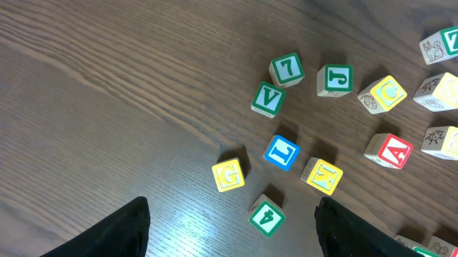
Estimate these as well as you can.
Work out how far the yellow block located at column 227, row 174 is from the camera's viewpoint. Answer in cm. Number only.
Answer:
25.5
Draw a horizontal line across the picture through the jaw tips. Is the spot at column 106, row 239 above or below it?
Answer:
Below.
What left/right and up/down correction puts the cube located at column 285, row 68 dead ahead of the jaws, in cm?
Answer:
right by 6.1 and up by 1.9
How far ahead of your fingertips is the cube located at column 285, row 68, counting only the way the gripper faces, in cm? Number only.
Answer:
19.1
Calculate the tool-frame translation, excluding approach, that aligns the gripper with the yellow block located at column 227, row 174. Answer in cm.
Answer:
left by 0.2 and down by 8.5
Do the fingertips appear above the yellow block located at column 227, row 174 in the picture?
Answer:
No.
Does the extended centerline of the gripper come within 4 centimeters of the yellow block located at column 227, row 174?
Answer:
No.
